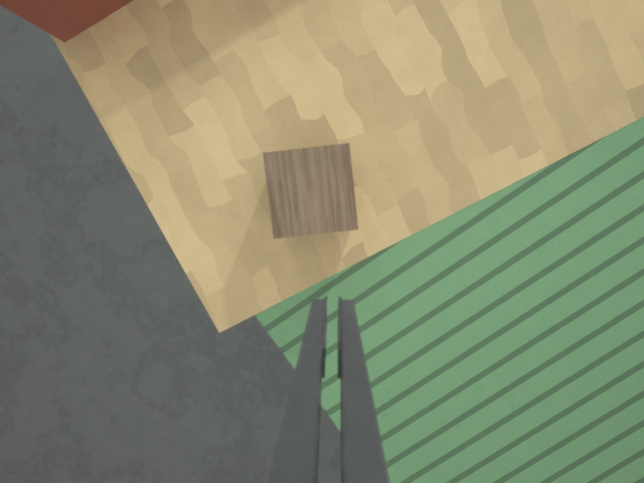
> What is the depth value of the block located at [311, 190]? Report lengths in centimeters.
It's 19.2 centimeters away.
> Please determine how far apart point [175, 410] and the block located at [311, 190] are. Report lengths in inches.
The distance is about 35.0 inches.
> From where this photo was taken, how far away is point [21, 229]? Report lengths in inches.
About 34.4 inches from the camera.
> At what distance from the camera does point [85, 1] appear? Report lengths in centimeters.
Its depth is about 20.6 centimeters.
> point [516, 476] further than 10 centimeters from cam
yes
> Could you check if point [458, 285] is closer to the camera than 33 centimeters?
yes
